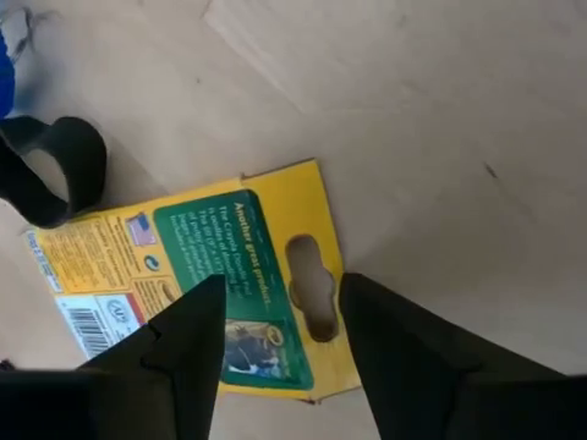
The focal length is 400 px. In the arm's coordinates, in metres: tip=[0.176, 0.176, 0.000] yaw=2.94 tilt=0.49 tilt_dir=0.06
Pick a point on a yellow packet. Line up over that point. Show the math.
Yellow packet: pixel (247, 269)
Going straight down, the gripper lands at: (284, 288)
Offset right in the picture: about -0.010 m
Offset up in the picture: about 0.004 m
Picture right, in the arm's axes = (cos(yaw), sin(yaw)) = (cos(2.94), sin(2.94)) = (-0.980, 0.200)
Picture up, in the arm's axes = (-sin(yaw), cos(yaw)) = (-0.200, -0.980)
Move = offset right * picture right + offset up * picture up = -0.010 * (-0.980, 0.200) + 0.004 * (-0.200, -0.980) = (0.009, -0.006) m
Goal = tip + move = (0.176, 0.176) + (0.009, -0.006) = (0.185, 0.170) m
Length of the move = sqrt(0.009^2 + (-0.006)^2) = 0.011 m
Lined up before the move (within 0.02 m)? 0.011 < 0.02, so yes
